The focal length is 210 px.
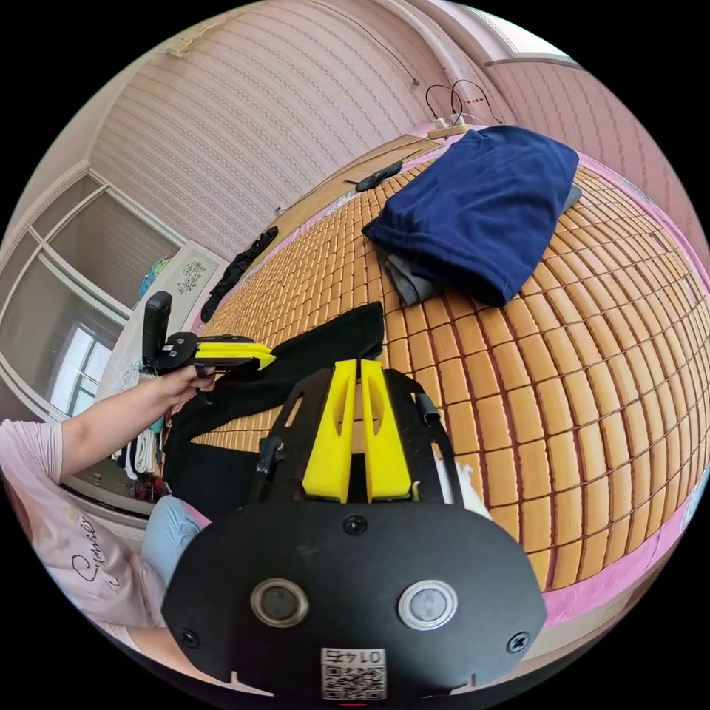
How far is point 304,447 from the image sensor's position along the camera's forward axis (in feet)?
0.225

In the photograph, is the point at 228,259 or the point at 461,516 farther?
the point at 228,259

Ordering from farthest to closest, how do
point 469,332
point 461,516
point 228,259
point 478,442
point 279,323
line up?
1. point 228,259
2. point 279,323
3. point 469,332
4. point 478,442
5. point 461,516

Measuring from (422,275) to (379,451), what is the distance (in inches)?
6.18

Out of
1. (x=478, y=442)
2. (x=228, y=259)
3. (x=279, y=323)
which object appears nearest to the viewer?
(x=478, y=442)

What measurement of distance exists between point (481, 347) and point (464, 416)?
0.170 feet

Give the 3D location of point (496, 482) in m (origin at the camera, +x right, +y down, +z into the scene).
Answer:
(0.084, 0.073, 0.095)

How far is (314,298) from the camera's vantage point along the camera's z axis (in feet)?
1.047

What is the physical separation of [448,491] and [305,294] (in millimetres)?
357

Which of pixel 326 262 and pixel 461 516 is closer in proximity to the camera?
pixel 461 516

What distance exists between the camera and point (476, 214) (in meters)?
0.154

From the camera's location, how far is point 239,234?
1.357 metres

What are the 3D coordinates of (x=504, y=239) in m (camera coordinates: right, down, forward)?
(0.133, -0.108, 0.139)

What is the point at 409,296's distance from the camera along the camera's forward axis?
0.178 metres

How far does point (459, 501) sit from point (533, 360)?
0.375 ft

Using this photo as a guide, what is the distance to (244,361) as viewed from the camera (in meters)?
0.239

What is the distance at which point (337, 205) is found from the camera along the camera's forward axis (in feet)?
1.737

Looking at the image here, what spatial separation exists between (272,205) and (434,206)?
157.6cm

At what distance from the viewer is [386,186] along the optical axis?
0.402m

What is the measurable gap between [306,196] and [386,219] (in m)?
1.173

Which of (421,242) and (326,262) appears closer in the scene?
(421,242)

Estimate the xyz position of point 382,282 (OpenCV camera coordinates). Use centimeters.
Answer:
(3.2, -9.5, 24.0)

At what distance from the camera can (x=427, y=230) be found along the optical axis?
0.536 feet
